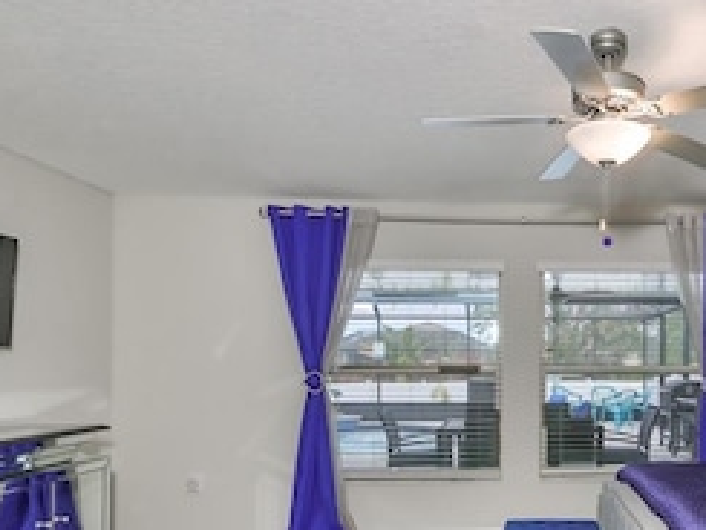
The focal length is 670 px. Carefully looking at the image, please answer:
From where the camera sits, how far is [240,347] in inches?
200

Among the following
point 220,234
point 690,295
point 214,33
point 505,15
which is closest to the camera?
point 505,15

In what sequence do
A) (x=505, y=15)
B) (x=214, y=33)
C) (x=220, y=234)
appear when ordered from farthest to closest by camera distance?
(x=220, y=234) > (x=214, y=33) > (x=505, y=15)

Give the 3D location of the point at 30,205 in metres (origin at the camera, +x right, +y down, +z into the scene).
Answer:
(-1.72, -0.27, 4.66)

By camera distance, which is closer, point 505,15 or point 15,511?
point 505,15

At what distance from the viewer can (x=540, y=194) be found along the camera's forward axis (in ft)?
14.5

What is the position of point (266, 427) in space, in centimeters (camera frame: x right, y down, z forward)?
(-53, 117, 494)

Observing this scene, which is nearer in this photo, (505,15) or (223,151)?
(505,15)

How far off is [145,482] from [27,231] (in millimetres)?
1769

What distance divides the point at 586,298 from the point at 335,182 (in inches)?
74.1

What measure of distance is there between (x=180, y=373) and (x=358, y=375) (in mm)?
1216

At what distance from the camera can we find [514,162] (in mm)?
3799

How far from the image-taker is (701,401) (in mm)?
4163

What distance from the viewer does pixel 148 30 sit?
277 cm

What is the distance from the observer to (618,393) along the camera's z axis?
454cm

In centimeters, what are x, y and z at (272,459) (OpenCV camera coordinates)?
(-49, 139, 489)

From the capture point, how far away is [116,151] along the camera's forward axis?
431cm

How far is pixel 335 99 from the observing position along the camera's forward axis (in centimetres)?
318

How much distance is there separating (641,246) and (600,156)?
2667mm

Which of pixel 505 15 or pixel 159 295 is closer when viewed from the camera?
pixel 505 15

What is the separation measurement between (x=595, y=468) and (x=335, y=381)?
1958mm

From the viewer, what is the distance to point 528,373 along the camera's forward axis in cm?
461

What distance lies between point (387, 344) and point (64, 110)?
2288 mm
